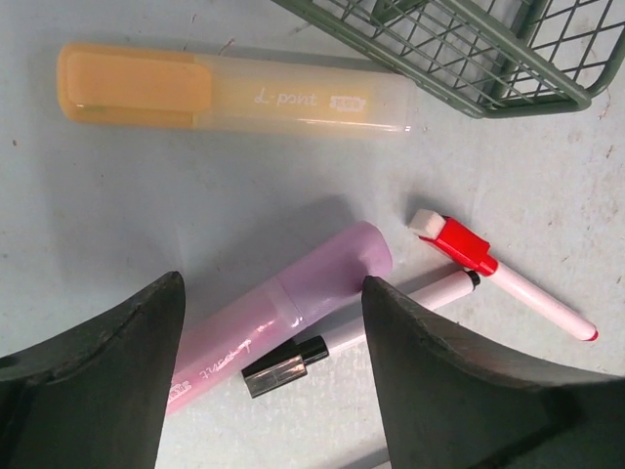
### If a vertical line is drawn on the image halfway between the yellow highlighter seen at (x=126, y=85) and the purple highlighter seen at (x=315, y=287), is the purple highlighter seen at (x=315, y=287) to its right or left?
Right.

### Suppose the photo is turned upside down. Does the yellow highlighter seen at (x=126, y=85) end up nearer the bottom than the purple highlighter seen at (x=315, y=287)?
Yes.

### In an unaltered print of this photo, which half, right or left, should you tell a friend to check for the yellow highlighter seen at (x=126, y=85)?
Left.

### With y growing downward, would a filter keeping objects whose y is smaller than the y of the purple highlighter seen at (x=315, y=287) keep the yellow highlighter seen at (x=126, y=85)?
Yes.

